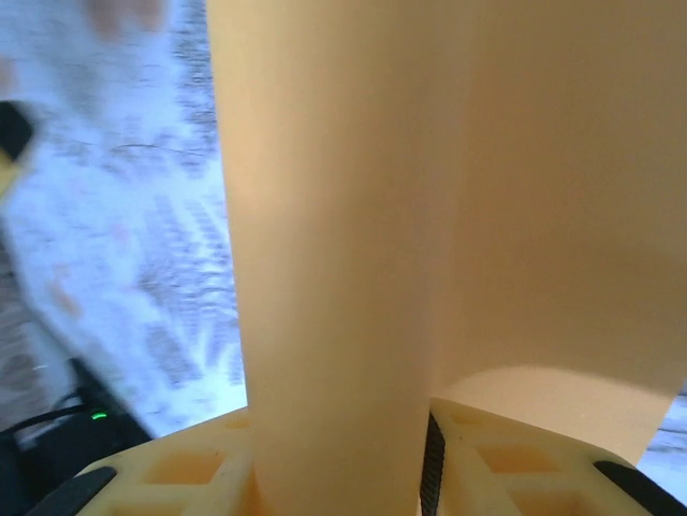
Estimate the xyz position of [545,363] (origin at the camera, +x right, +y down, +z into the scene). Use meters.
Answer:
(0.047, 0.025, 0.099)

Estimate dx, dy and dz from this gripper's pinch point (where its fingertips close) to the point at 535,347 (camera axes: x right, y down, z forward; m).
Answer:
(0.044, -0.014, 0.006)

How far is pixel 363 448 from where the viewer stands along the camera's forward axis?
0.062 meters

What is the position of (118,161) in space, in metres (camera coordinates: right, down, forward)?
(-0.126, -0.053, 0.229)

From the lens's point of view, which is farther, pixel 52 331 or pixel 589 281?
pixel 52 331

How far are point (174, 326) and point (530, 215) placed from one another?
0.729ft

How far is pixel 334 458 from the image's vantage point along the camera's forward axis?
2.44 inches

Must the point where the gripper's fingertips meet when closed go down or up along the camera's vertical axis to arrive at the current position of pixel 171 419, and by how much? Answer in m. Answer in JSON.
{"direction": "down", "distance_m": 0.088}

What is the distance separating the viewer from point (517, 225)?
0.309 feet

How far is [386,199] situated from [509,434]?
48mm

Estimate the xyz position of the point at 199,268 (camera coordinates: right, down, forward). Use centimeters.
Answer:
(-7.4, 0.5, 20.9)

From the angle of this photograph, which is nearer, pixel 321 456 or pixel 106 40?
pixel 321 456

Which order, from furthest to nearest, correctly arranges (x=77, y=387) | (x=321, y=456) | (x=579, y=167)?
1. (x=77, y=387)
2. (x=579, y=167)
3. (x=321, y=456)

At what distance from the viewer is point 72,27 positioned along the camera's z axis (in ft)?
0.700

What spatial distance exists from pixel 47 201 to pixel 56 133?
0.088 m

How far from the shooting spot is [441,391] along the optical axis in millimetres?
116

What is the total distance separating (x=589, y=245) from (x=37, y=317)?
641 millimetres

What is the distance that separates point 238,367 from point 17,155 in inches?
5.35

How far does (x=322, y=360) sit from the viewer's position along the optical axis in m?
0.057

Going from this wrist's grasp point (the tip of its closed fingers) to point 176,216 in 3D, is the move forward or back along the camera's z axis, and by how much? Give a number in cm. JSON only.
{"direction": "forward", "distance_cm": 11.4}

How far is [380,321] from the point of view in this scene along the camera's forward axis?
5.6 cm

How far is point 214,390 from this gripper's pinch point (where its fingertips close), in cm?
17.7

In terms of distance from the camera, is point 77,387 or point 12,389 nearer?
point 77,387

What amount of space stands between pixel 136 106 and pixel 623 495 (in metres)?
0.223

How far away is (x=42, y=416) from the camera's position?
383mm

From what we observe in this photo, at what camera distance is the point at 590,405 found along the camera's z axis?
0.316ft

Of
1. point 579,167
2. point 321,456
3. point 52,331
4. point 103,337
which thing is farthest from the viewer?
point 52,331
